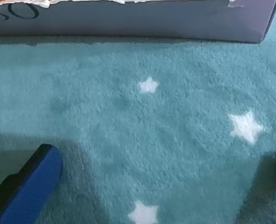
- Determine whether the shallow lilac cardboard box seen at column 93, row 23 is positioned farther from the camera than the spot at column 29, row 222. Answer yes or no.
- Yes.
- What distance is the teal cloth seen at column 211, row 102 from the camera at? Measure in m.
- 0.124 m.
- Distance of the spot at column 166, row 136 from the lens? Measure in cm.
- 11.9 cm.
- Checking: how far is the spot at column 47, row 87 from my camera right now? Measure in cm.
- 13.7 cm.
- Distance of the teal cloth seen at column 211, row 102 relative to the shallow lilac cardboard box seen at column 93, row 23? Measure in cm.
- 7.5 cm.
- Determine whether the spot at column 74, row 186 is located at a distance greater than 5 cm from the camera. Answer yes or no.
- Yes.
